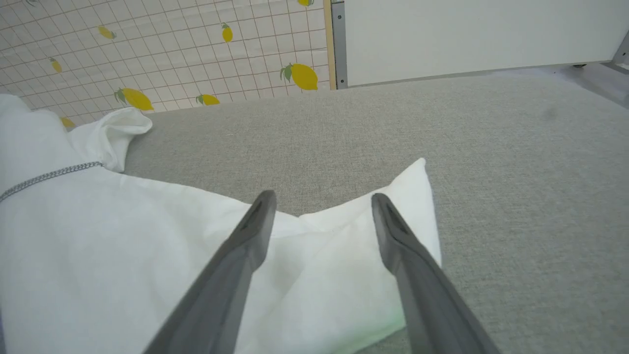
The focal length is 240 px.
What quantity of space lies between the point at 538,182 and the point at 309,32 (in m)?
0.70

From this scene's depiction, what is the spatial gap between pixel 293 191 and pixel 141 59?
864 millimetres

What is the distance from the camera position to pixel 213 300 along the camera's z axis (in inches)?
2.37

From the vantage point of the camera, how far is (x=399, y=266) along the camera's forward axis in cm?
7.4

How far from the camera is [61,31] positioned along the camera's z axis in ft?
2.21

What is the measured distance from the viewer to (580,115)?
19.5 centimetres

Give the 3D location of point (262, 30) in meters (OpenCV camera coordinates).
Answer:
(-0.146, -0.417, 0.686)

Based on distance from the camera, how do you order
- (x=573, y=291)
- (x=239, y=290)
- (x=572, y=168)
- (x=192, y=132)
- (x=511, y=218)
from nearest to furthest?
(x=239, y=290) < (x=573, y=291) < (x=511, y=218) < (x=572, y=168) < (x=192, y=132)

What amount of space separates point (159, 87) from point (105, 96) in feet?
0.69

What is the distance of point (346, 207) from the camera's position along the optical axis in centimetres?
14.2

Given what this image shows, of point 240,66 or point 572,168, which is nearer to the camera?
point 572,168

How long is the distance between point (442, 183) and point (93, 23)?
3.238ft

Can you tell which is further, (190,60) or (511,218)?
(190,60)

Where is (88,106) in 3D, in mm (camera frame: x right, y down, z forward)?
(-809, -250, 842)

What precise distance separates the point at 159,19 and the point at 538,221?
904 mm

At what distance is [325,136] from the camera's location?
206mm

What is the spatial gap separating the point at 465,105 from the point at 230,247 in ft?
0.80

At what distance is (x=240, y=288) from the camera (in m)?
0.07

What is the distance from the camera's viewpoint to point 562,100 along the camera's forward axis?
0.22 m

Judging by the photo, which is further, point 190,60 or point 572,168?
point 190,60

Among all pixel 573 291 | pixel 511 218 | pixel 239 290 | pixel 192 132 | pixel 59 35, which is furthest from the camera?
pixel 59 35

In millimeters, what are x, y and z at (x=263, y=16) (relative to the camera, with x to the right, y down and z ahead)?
(-137, -441, 663)

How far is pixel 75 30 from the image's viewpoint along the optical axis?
2.207ft
